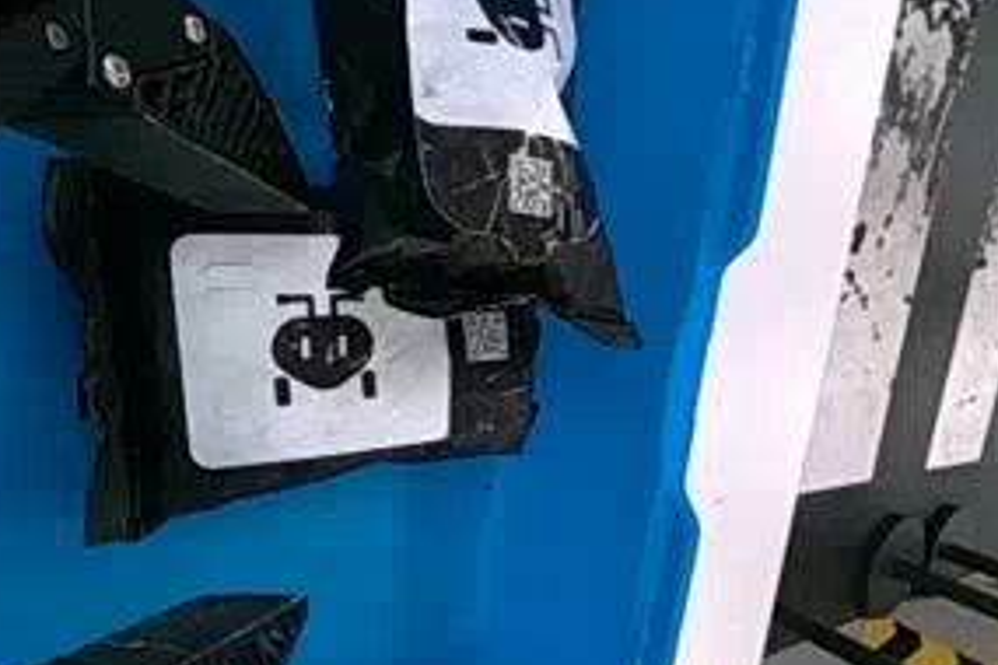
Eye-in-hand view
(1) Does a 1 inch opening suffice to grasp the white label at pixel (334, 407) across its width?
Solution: No.
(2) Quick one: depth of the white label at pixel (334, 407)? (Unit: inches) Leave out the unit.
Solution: 7.9
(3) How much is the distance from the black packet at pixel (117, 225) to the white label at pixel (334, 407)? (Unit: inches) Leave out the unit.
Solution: 2.6
